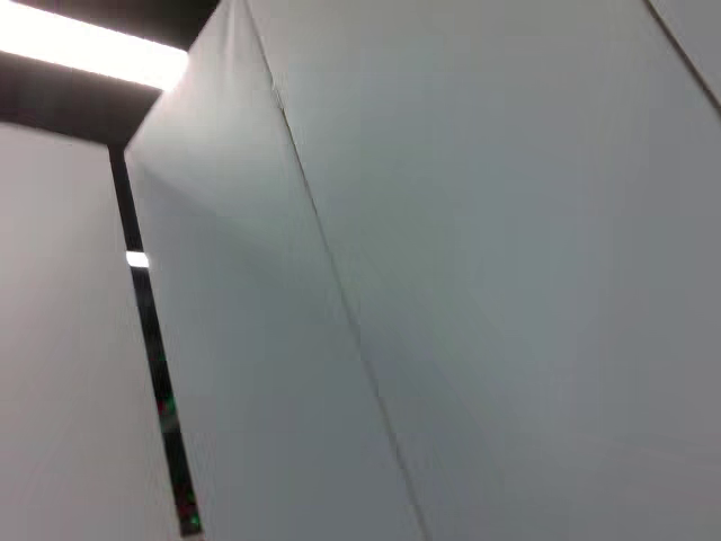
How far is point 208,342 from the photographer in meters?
0.922

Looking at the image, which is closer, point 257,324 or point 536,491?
point 536,491

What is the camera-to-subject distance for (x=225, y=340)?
0.891 m

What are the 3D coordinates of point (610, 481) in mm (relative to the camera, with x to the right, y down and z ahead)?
(176, 152, 500)

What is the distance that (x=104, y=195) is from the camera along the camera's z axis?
3.609 feet

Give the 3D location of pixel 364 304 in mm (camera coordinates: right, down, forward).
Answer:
(-4, 34, 701)

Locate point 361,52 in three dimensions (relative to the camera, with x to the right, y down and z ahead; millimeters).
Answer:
(-7, -231, 720)

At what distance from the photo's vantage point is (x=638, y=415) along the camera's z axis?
48.9 centimetres

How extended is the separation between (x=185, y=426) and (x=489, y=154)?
60.1cm

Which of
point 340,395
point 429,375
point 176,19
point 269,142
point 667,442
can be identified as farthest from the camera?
point 176,19

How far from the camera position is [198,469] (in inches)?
36.39

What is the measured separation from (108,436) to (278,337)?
0.307 metres

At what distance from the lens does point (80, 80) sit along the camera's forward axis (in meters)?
2.314

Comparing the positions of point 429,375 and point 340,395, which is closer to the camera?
point 429,375

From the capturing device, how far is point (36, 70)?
221.5cm

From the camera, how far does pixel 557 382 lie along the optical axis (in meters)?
0.536

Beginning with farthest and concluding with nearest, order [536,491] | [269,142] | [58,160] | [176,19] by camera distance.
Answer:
[176,19] → [58,160] → [269,142] → [536,491]

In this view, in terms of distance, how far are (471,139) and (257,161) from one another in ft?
1.100

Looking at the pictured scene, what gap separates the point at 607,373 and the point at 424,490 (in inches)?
8.48

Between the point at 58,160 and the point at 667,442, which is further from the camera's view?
the point at 58,160

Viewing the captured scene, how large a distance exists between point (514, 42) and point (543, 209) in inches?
5.82

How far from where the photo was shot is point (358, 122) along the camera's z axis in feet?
2.352

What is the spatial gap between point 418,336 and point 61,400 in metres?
0.534
